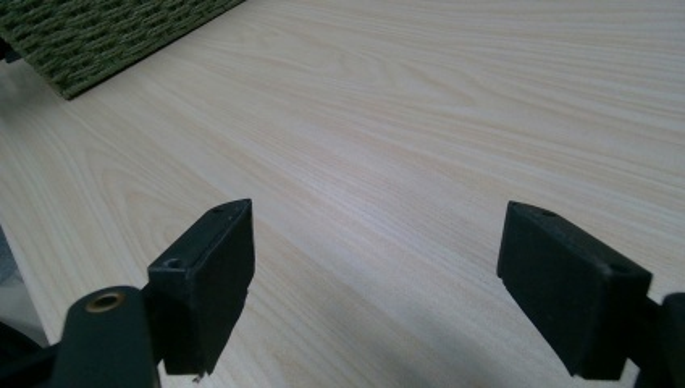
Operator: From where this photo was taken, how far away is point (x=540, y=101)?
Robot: 196 mm
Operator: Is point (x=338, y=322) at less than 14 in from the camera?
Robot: yes
